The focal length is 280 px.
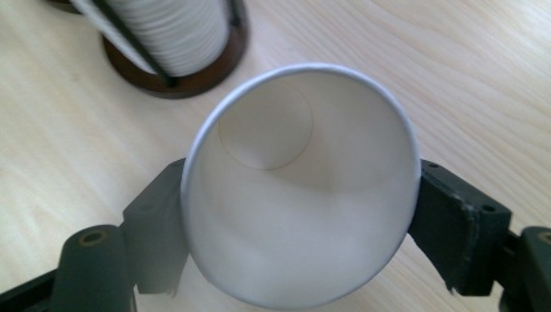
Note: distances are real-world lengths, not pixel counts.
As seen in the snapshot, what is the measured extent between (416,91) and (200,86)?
0.503ft

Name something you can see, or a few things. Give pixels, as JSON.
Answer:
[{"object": "cup", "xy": [299, 194]}]

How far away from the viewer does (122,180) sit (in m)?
0.193

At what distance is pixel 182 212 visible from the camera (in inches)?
2.99

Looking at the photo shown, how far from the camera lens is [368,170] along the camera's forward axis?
9.7 cm

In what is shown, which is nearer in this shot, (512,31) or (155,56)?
(155,56)

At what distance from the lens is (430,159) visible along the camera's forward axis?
0.194m

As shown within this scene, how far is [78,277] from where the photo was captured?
5.2 centimetres

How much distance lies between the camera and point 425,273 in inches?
7.18

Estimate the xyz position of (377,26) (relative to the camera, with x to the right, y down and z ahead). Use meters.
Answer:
(0.078, -0.098, 0.211)

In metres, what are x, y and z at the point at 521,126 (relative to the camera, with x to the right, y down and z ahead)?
(0.175, -0.021, 0.197)

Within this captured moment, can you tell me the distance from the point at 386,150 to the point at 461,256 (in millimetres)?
35

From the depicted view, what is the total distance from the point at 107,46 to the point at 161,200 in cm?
18.0

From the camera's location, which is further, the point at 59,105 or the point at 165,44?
the point at 59,105

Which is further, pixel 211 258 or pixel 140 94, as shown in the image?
pixel 140 94

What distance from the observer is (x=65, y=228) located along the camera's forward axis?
18.8cm

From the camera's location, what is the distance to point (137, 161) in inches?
7.69

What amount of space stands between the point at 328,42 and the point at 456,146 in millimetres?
118
